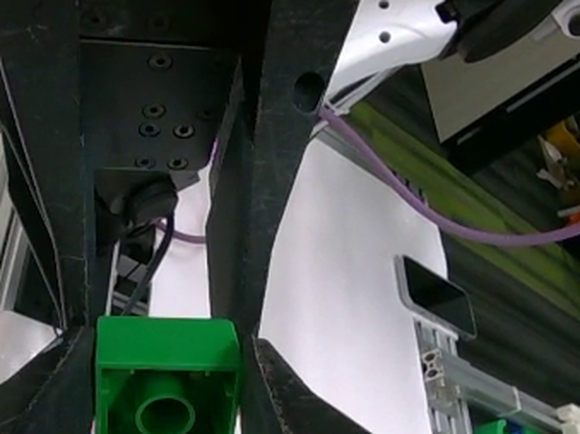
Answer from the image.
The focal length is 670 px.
Estimate depth: the surface at (0,238). (in centimeters) 49
At what distance from the camera does the surface at (286,93) appear? (in centimeters) 15
Given 200 centimetres, is the surface at (555,86) nearer the camera than that? Nope
